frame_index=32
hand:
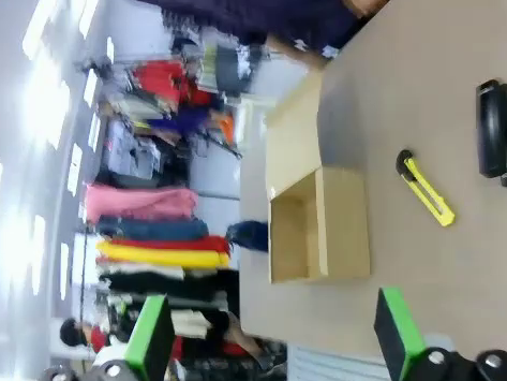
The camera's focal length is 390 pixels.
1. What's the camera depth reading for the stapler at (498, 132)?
roughly 34.7 centimeters
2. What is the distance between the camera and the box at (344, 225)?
roughly 61.5 centimeters
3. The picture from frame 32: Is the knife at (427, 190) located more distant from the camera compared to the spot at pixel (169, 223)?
no
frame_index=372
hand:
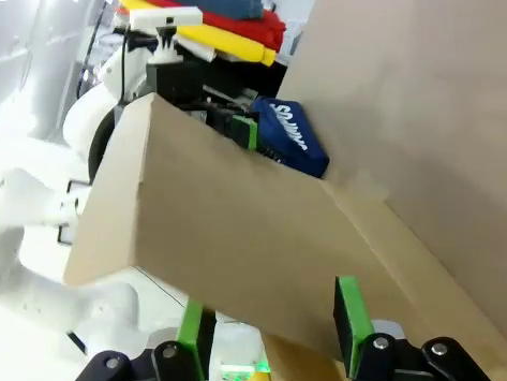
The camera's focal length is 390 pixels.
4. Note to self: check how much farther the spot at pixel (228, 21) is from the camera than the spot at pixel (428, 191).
roughly 123.5 centimeters
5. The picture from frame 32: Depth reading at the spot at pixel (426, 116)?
roughly 51.9 centimeters
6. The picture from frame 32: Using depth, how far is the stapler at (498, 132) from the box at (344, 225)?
roughly 31.1 centimeters
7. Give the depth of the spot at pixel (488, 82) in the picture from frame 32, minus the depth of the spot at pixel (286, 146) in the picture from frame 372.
-15.0 centimeters
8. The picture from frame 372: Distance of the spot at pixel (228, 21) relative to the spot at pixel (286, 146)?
roughly 125.8 centimeters
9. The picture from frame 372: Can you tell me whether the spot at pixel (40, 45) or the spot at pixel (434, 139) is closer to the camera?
the spot at pixel (434, 139)
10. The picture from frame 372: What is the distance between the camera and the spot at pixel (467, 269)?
roughly 27.8 centimeters
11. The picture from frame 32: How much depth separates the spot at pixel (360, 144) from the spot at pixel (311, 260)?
roughly 13.9 centimeters
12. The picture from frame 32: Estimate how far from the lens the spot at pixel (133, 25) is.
roughly 512.5 centimeters
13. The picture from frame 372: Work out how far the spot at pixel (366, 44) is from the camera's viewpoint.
roughly 51.5 centimeters
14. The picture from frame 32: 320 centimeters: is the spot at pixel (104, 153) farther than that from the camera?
yes
